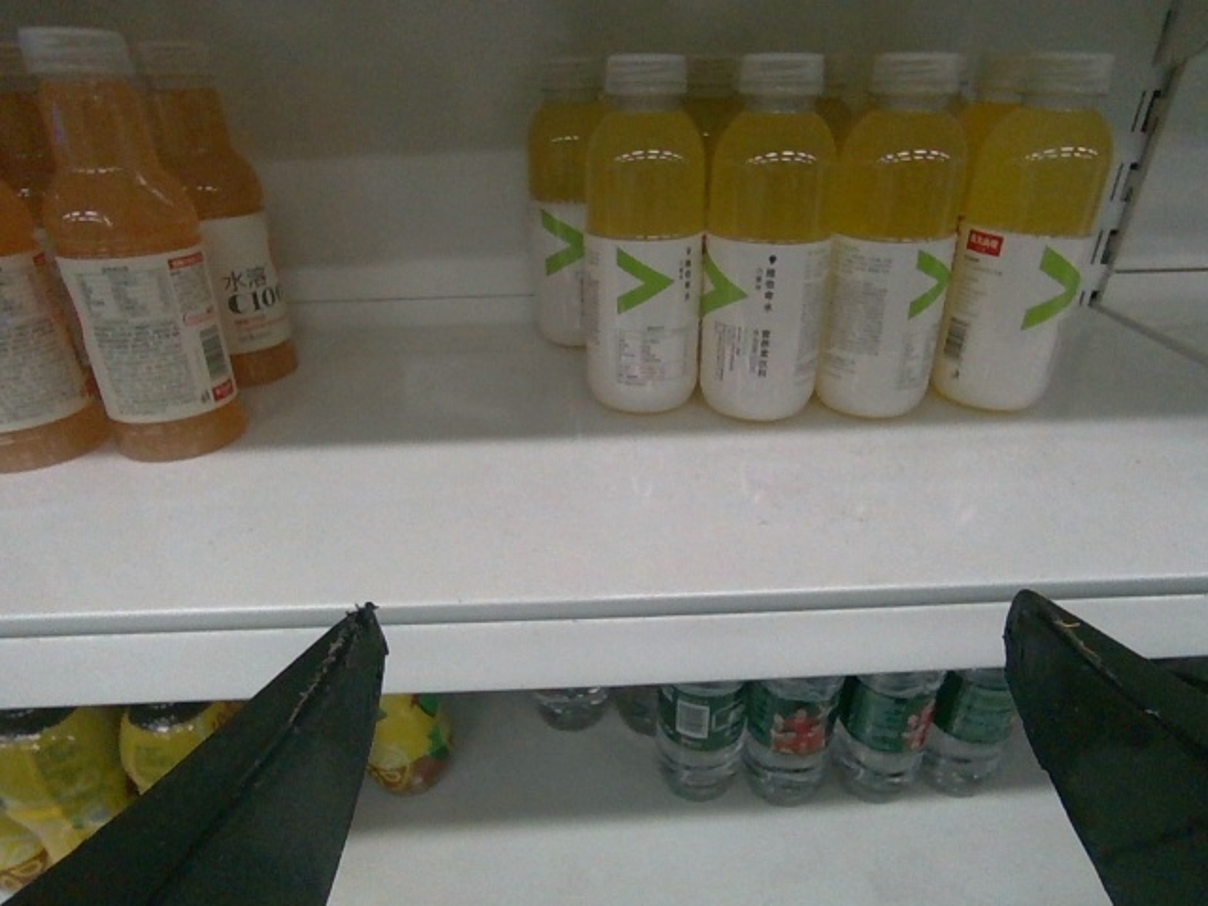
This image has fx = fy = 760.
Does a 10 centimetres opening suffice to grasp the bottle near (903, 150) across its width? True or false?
true
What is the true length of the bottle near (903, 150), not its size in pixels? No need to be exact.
~18 centimetres
